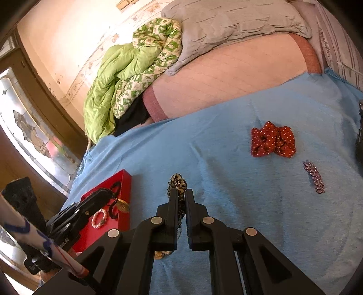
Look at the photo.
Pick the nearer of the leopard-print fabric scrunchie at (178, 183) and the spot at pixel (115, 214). the leopard-print fabric scrunchie at (178, 183)
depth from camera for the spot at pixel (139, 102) about 61.0 centimetres
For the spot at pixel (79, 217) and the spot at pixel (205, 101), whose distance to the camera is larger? the spot at pixel (205, 101)
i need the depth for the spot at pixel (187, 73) about 44.7 centimetres
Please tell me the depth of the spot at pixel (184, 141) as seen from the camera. about 38.8 centimetres
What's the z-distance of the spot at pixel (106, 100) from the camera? about 62.3 centimetres
